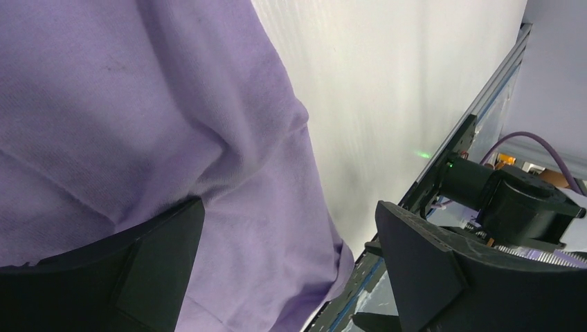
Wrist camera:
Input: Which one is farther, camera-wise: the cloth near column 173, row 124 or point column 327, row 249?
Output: point column 327, row 249
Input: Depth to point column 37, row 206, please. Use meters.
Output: 0.101 meters
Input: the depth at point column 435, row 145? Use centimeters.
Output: 39.2 centimeters
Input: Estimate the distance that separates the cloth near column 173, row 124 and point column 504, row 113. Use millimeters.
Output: 720 millimeters
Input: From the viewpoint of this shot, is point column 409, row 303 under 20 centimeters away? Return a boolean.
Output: true
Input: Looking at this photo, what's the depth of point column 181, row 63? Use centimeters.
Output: 11.2 centimeters
